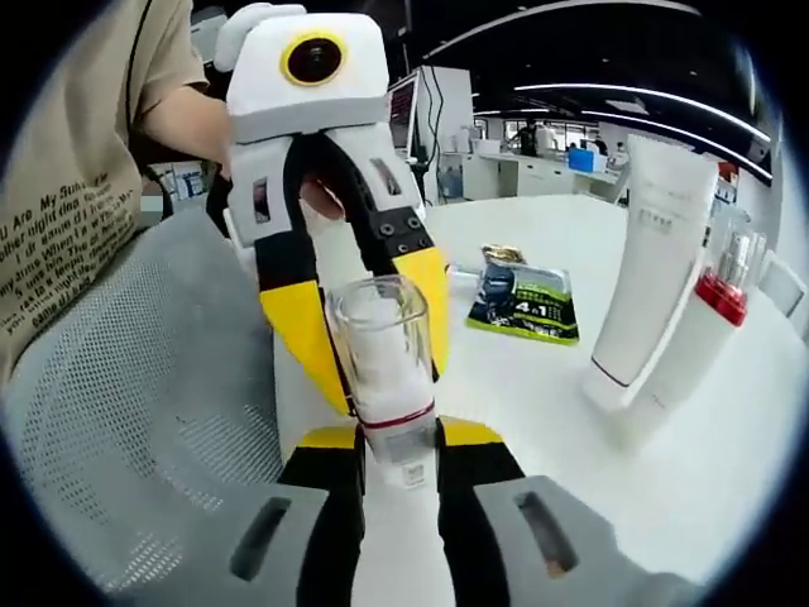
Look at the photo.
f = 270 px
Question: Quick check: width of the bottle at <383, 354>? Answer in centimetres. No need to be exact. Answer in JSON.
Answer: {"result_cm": 3}

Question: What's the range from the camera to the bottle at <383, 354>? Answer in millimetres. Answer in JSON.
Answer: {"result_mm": 74}

